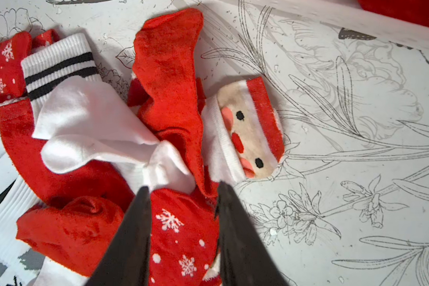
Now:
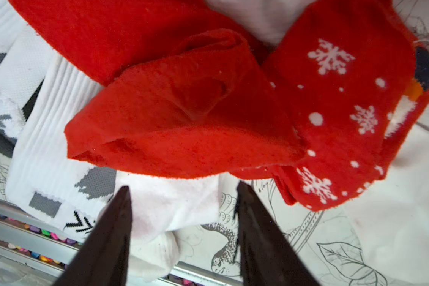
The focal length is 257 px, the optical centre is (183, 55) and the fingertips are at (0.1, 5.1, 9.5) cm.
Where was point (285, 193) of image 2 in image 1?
out of view
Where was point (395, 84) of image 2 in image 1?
[210, 246]
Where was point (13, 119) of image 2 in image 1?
out of view
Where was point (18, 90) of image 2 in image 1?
out of view
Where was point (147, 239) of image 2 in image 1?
out of view
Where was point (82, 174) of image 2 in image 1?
[24, 250]
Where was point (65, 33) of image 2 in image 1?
[27, 169]
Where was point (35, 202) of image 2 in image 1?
out of view
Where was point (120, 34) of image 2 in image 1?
[55, 178]
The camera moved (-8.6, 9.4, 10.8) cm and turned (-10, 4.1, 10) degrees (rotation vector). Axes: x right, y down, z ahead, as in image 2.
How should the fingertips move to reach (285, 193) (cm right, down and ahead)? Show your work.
Same point in image 1: out of view, so can't triangulate
Estimated depth ≈ 16.0 cm
Right of the camera ≈ 6.4 cm
Down from the camera ≈ 8.0 cm
From the fingertips = (right, down, depth) - fingertips = (6.4, 8.0, 16.0) - (0.1, 5.1, 9.5) = (6.3, 2.9, 6.5) cm
Between the fingers? no
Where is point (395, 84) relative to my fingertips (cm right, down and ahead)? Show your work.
Same point in image 1: (210, 246)
Lens distortion: small
Corrected for the turn = (210, 246) rotated by (10, -4.1, -10) degrees = (215, 178)
Shift in x = 215 - 395 = -180 px
Pixels from centre = 215 - 183 = 32 px
Depth = (focal length · move right - pixels from centre · move ahead) / shift = (257 · (-8.6) - 32 · 10.8) / (-180) = (-2210.2 - 345.6) / (-180) = -2555.8 / (-180) = 14.2 cm
Right of the camera = (x - centre x) · depth / focal length = (395 - 183) · 14.2 / 257 = 11.7 cm
Down from the camera = (y - centre y) · depth / focal length = (84 - 55) · 14.2 / 257 = 1.6 cm
From the fingertips = (right, down, depth) - fingertips = (11.7, 1.6, 14.2) - (0.1, 5.1, 9.5) = (11.6, -3.5, 4.7) cm
Between the fingers? no
